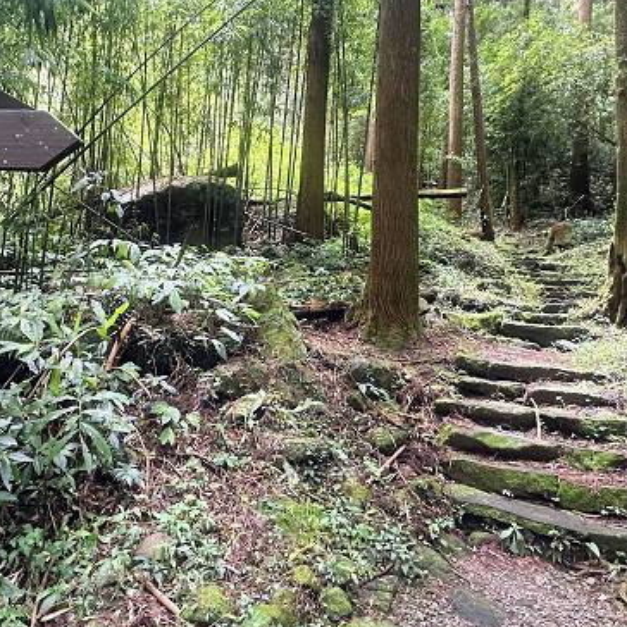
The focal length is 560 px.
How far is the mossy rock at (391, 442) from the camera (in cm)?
328.9
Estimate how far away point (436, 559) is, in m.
2.604
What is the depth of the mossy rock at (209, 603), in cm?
198.2
